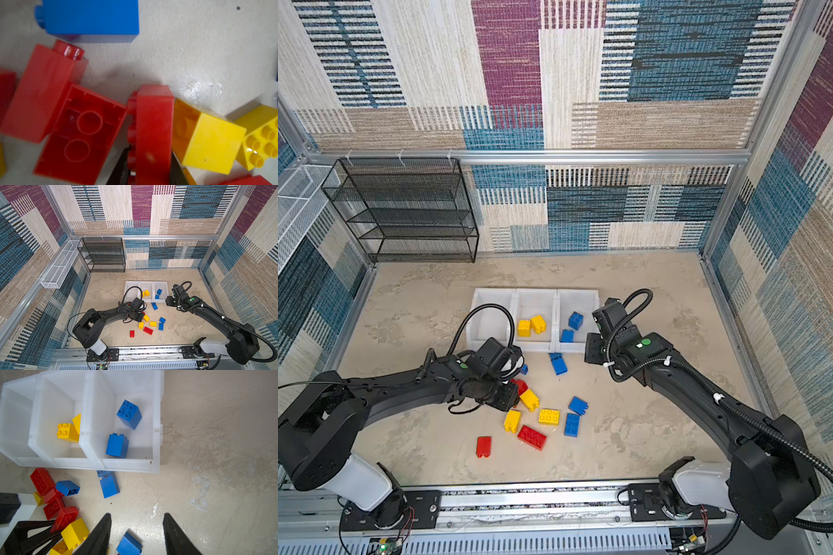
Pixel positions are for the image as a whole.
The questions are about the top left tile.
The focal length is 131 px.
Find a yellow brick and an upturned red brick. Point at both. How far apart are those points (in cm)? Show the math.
Yellow brick: at (209, 140), depth ≈ 7.9 cm
Upturned red brick: at (74, 130), depth ≈ 7.4 cm
Gap in the image plane ≈ 7.9 cm
Depth gap = 7.9 − 7.4 = 0.5 cm
Distance = √(gap in the image plane² + depth gap²) = √(7.9² + 0.5²) = 7.9 cm
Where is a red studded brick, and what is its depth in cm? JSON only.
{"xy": [153, 122], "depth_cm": 6.7}
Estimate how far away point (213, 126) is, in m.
0.08
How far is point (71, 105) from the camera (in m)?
0.07
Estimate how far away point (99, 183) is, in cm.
10.1
